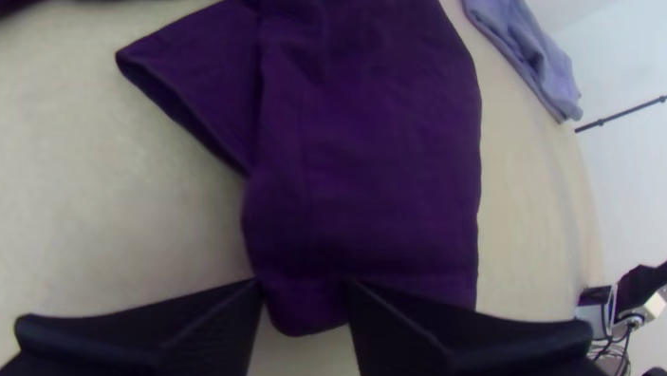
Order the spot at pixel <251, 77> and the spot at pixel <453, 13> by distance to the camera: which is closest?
The spot at pixel <251, 77>, it seems.
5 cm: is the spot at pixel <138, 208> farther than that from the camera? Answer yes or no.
yes
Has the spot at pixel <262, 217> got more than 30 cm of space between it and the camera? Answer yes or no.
no
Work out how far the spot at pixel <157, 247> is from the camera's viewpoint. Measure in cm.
It's roughly 12 cm from the lens.
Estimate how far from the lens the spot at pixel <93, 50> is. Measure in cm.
Maybe 11 cm.
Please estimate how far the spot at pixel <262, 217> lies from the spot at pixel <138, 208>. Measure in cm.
About 5 cm apart.
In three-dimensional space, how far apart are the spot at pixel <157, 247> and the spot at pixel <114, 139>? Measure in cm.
Somewhere around 5 cm.
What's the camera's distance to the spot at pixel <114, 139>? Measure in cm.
Roughly 11 cm.
